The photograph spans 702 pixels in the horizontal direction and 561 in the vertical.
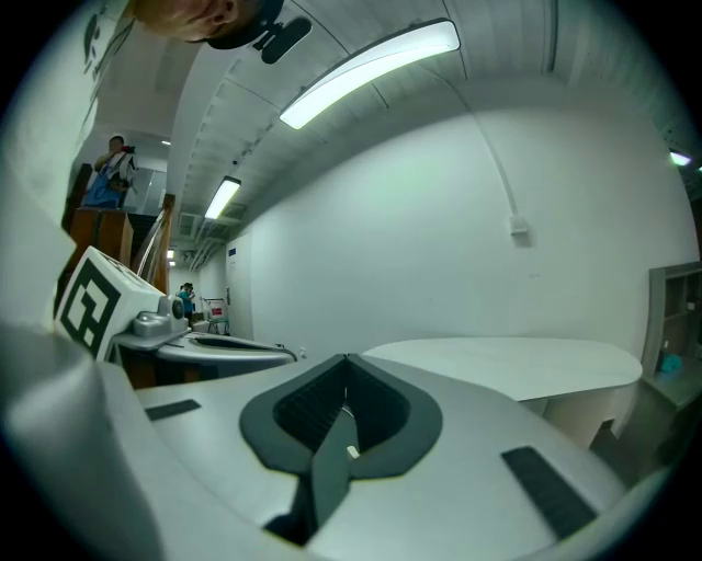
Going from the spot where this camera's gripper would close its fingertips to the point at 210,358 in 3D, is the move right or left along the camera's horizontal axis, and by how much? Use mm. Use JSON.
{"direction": "left", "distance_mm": 90}

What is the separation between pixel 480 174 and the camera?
74.2 cm

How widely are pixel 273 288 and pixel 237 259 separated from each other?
1429 millimetres

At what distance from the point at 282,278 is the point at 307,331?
69.3 cm

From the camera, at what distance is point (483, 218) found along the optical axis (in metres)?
0.757

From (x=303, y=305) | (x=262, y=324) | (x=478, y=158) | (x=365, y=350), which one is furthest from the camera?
(x=262, y=324)

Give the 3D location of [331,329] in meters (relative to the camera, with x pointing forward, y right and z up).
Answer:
(1.394, -0.168, -0.474)

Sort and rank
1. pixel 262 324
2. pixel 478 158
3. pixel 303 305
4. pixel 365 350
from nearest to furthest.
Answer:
pixel 478 158, pixel 365 350, pixel 303 305, pixel 262 324

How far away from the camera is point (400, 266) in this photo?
1050 millimetres

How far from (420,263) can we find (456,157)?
2.416ft

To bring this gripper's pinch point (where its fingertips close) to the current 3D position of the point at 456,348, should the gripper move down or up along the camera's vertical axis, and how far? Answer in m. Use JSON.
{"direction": "down", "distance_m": 0.310}

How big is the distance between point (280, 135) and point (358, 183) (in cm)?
104.8

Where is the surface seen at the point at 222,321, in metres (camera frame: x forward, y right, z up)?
(3.210, -2.992, -1.091)

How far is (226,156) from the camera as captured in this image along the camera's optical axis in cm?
142.0

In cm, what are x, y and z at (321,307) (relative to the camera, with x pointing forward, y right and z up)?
(146.6, -26.4, -29.5)

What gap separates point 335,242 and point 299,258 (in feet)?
1.605

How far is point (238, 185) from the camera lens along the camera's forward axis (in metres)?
1.575

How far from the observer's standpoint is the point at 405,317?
40.26 inches

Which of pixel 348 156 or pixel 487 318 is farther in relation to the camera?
pixel 348 156

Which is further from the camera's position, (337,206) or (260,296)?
(260,296)

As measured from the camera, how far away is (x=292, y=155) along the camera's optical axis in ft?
5.420

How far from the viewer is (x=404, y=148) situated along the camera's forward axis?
1.022m

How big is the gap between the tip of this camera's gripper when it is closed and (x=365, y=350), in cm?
120.8

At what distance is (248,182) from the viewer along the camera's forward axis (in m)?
2.015

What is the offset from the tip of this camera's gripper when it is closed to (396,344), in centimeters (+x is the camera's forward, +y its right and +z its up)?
(75.4, 25.8, -33.4)

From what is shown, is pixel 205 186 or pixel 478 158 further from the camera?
pixel 205 186

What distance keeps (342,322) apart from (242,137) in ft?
6.880
